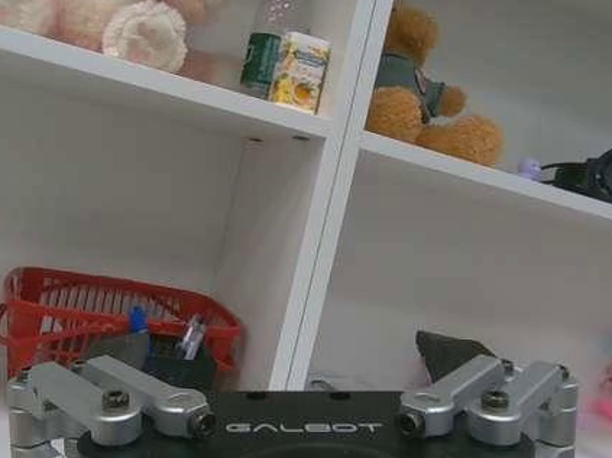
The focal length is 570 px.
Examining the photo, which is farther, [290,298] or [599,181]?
[599,181]

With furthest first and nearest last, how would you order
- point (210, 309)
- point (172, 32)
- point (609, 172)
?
point (609, 172)
point (210, 309)
point (172, 32)

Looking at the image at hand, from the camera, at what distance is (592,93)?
1009 millimetres

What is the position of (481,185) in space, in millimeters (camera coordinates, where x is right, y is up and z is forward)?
(195, 49, 653)

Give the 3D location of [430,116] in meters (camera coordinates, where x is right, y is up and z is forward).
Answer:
(0.156, 0.143, 0.731)

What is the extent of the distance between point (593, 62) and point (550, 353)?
0.510 metres

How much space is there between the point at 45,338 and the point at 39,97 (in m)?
0.298

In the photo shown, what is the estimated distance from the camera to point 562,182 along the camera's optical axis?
889mm

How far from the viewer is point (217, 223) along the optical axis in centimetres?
75.7

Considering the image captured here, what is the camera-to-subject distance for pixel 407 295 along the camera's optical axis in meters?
0.901

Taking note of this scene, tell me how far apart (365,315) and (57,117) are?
0.518 m

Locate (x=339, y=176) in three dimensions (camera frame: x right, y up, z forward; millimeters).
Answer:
(31, 51, 554)

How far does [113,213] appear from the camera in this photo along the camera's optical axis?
27.42 inches

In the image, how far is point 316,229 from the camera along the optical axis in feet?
1.808

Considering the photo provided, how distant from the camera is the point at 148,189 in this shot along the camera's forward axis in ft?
2.333

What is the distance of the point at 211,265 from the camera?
0.761 metres

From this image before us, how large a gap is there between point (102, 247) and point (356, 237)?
1.192ft

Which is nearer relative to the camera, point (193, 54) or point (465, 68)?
point (193, 54)

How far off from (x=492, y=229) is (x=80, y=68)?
0.715m

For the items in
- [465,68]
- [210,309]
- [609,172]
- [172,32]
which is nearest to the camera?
[172,32]

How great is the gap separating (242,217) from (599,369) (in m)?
0.788

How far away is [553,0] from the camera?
92.4cm
